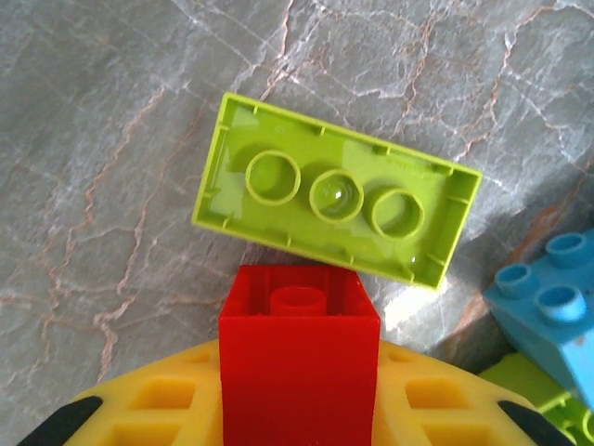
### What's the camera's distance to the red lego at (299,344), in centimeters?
7.1 cm

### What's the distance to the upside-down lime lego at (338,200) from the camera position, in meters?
0.094 m

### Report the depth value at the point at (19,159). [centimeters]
9.7 cm

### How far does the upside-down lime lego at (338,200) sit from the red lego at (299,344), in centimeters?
3.9 cm

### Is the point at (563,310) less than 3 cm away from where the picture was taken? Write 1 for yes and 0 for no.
0

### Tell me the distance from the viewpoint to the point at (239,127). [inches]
3.6 in

